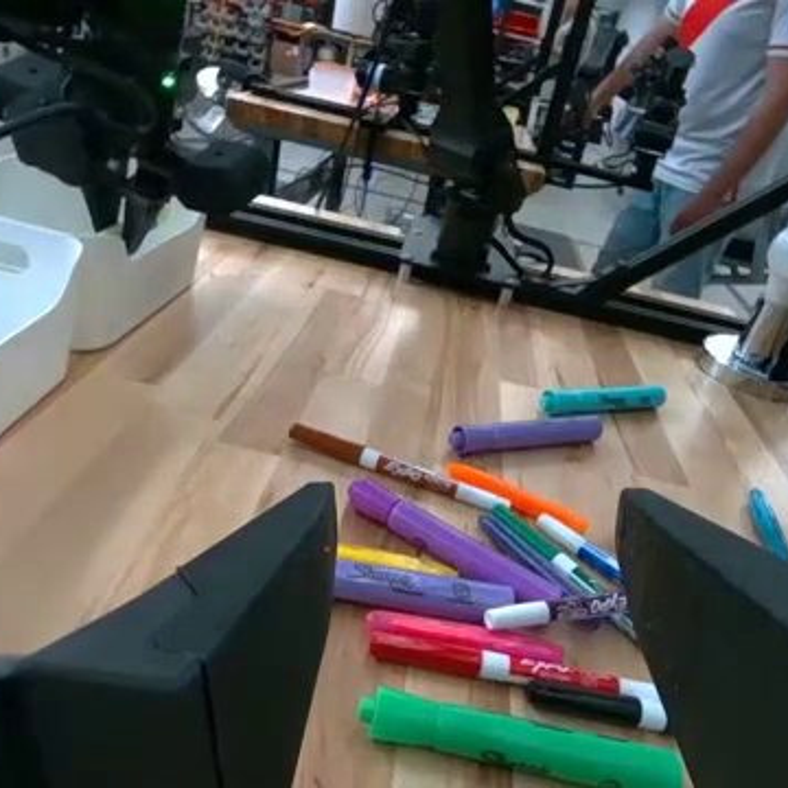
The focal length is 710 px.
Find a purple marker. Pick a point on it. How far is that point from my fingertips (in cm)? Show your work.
Where the fingertips would meet: pixel (492, 524), depth ≈ 11.0 cm
Purple marker: pixel (395, 513), depth ≈ 36.4 cm
Forward = object depth − fingertip depth = 36.4 − 11.0 = 25.4 cm
Right of the fingertips ≈ -2.6 cm
Down from the fingertips ≈ 3.9 cm
Straight-line distance = √(forward² + right² + down²) = √(25.4² + (-2.6)² + 3.9²) = 25.8 cm
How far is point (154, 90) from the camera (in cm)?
42.2
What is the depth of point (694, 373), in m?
0.679
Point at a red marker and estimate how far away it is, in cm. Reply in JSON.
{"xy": [445, 657], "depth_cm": 28.9}
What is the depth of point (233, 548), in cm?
7.9
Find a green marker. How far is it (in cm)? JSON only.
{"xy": [489, 740], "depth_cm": 25.6}
